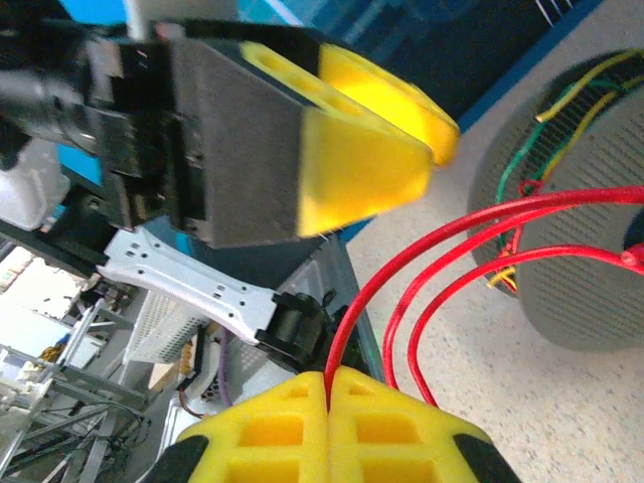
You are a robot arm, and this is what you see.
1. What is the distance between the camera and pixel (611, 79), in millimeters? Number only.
235
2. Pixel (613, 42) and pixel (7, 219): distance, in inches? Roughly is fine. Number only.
29
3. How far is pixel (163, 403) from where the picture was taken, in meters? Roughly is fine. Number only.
3.05
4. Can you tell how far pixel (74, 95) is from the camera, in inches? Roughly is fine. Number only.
6
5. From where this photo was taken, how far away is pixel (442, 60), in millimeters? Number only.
654
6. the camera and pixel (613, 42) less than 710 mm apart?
Yes.
